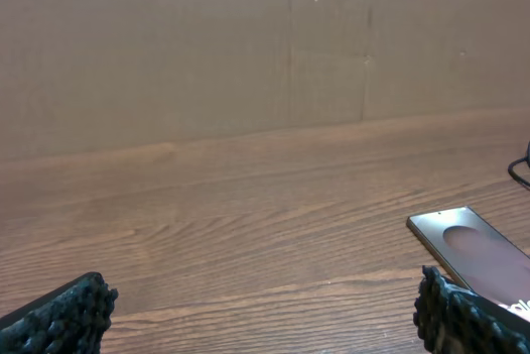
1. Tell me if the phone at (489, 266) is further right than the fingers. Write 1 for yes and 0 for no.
1
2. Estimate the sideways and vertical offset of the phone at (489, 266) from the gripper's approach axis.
Right by 21.1 centimeters, down by 14.3 centimeters.
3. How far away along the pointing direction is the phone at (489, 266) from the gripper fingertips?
~16.7 centimeters.
